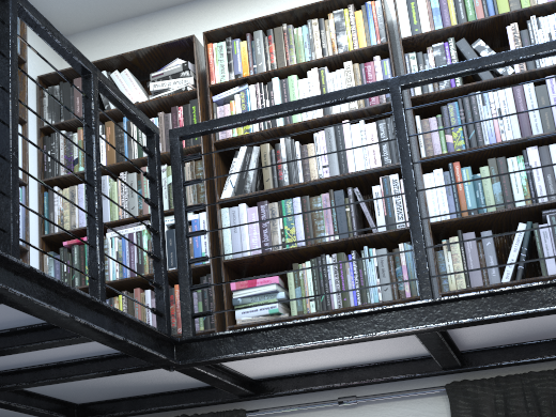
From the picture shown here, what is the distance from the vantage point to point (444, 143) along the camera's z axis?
159 inches

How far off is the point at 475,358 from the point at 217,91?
1686mm

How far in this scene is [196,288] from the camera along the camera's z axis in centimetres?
343

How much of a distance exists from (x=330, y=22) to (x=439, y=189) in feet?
3.14

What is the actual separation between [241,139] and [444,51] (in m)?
0.96

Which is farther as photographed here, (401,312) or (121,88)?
(121,88)

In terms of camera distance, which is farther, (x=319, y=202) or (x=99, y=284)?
(x=319, y=202)

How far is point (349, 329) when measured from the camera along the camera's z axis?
3.22m

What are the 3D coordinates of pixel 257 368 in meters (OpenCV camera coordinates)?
(-0.09, 0.66, 3.90)

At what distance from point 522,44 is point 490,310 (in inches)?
56.7

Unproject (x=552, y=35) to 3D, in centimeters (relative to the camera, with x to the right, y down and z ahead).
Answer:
(113, -71, 406)

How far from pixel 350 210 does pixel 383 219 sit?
0.49 ft

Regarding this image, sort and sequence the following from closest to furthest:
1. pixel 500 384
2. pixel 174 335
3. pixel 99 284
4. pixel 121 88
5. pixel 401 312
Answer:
1. pixel 99 284
2. pixel 401 312
3. pixel 500 384
4. pixel 174 335
5. pixel 121 88

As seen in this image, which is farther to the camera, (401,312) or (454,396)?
(454,396)

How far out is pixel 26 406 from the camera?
3.89m

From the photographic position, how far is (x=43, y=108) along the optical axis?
472 cm

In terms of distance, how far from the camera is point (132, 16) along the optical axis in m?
5.02

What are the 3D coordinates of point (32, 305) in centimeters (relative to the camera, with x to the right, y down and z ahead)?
(-64, 25, 244)

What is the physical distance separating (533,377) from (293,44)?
180 centimetres

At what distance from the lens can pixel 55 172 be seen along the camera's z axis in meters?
4.56

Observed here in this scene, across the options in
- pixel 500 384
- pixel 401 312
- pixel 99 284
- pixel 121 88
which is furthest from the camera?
pixel 121 88

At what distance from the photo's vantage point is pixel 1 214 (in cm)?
243

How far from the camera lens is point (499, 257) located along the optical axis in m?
4.08
